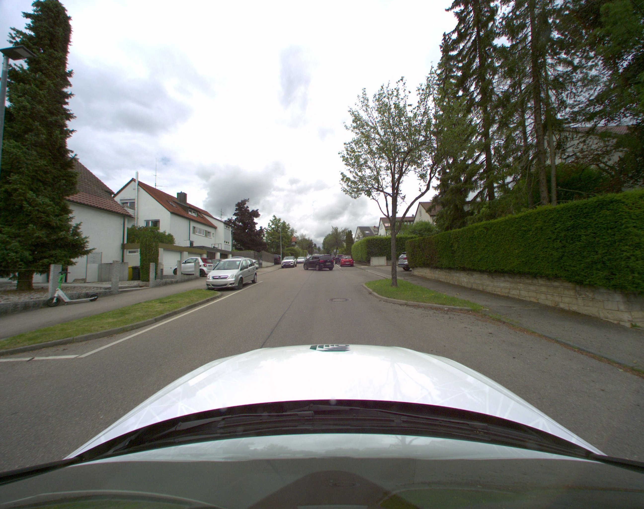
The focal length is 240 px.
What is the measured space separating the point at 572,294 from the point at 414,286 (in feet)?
16.5

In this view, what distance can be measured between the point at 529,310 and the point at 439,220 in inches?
406

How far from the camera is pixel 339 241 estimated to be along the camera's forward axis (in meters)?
66.0

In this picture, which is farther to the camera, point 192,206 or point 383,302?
point 192,206

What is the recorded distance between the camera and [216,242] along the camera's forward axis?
38624 mm

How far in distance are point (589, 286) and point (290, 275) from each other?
55.9 ft

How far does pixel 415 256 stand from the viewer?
1476cm

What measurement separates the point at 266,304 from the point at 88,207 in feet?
53.8

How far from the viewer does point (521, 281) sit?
285 inches

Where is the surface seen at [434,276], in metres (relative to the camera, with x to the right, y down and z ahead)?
(5.79, 1.24, 12.94)

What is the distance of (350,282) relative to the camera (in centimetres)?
1349

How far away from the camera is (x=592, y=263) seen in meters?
4.99

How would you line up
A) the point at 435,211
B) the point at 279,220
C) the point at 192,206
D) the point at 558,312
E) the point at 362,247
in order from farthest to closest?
the point at 279,220, the point at 192,206, the point at 362,247, the point at 435,211, the point at 558,312

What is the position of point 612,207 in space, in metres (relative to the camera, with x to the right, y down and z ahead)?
(5.46, -0.85, 4.59)

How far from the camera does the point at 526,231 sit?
21.3 feet

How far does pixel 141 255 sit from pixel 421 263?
17.2 meters

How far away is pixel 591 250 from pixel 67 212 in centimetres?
1711

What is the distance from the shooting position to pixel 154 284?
517 inches

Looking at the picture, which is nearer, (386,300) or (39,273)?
(386,300)

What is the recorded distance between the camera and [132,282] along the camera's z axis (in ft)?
50.3

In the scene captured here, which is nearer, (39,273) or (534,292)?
(534,292)

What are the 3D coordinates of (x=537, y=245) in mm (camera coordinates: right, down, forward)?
(5403, -196, 6172)

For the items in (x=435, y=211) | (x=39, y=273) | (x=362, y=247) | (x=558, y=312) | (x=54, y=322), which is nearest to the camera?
(x=558, y=312)
